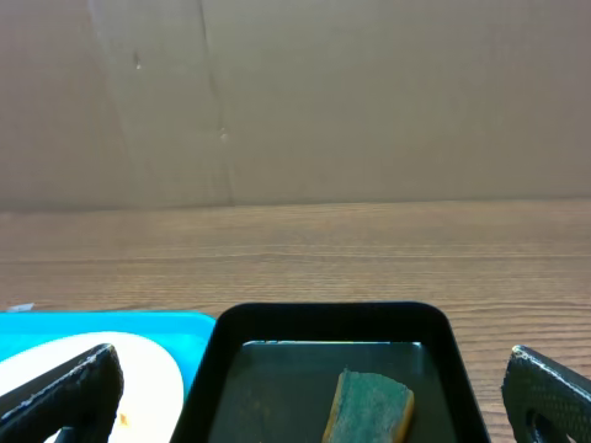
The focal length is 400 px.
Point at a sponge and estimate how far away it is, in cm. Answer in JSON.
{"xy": [372, 400], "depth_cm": 26.5}
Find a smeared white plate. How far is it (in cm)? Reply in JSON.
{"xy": [150, 401], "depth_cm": 29.7}
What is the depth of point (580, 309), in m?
0.38
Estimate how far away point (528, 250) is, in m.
0.48
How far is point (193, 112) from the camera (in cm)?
58.3
